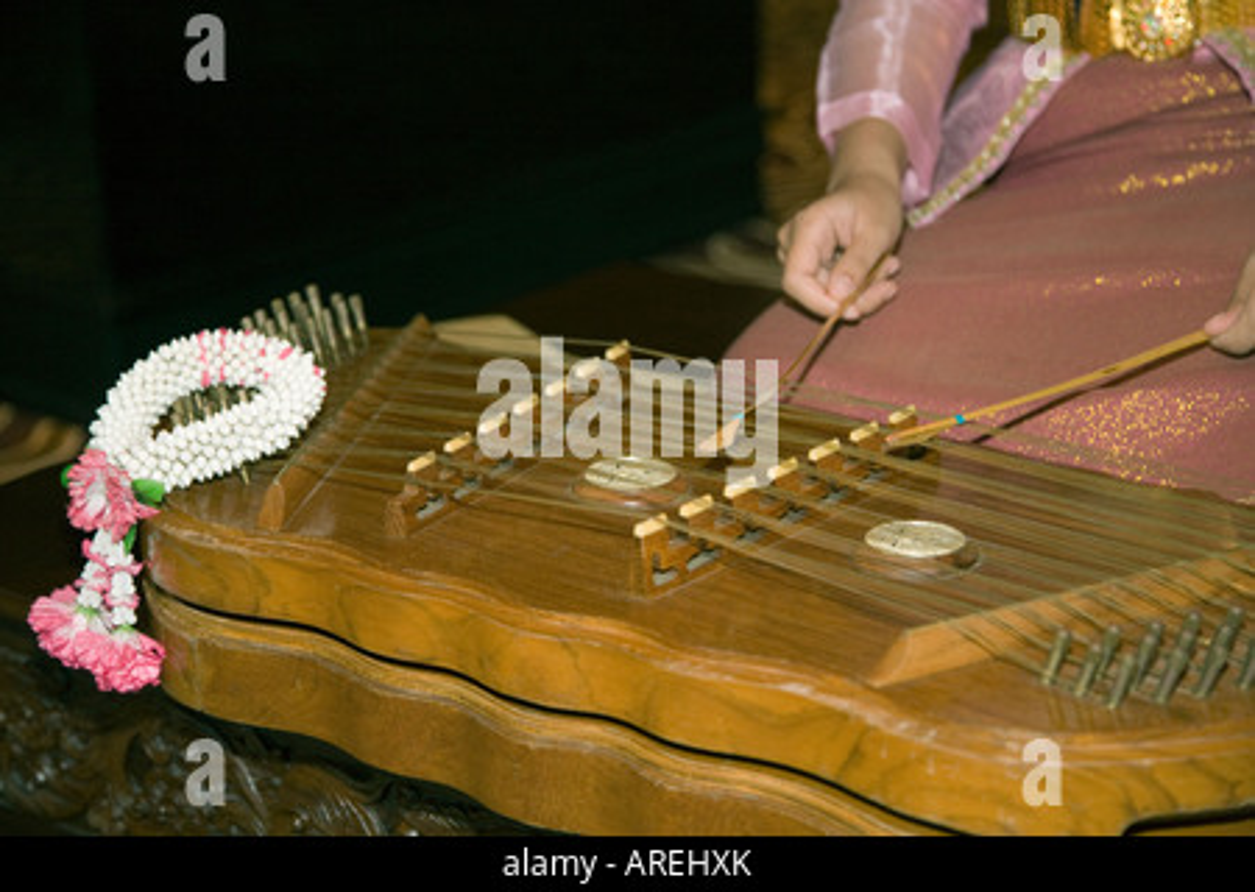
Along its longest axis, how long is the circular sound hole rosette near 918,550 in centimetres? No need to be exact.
approx. 6 cm

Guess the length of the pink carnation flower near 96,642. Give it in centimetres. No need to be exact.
approx. 9 cm

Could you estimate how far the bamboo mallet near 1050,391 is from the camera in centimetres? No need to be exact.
approx. 147 cm

